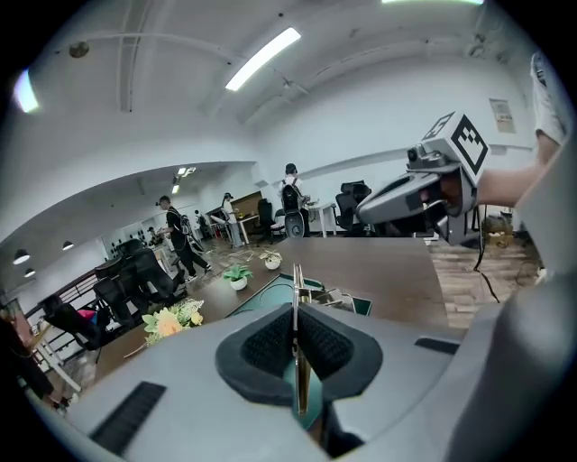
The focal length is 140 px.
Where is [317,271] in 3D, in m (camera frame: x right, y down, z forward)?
(0.098, 0.145, 0.490)

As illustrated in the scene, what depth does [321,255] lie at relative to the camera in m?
0.601

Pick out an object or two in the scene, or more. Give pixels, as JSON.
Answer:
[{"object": "green container", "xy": [263, 307]}]

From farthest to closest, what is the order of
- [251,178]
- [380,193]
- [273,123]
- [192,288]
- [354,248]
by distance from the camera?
1. [251,178]
2. [273,123]
3. [192,288]
4. [354,248]
5. [380,193]

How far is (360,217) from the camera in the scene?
0.525 ft

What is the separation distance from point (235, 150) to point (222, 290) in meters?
3.155

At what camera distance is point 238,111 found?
238.8 centimetres

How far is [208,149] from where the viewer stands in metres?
2.218

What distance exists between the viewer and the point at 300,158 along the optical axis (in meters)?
2.563

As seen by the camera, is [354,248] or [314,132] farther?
[314,132]

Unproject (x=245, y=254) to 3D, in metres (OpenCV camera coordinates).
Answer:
(-1.086, 0.517, 3.124)

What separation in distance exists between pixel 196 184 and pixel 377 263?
715.1 centimetres

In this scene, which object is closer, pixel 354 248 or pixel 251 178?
pixel 354 248

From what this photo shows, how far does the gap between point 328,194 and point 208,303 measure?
2604mm

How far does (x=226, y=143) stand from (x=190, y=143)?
78.2 cm

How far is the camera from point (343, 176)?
2.299m

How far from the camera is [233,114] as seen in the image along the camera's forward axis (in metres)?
2.444

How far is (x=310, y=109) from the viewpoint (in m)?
2.048
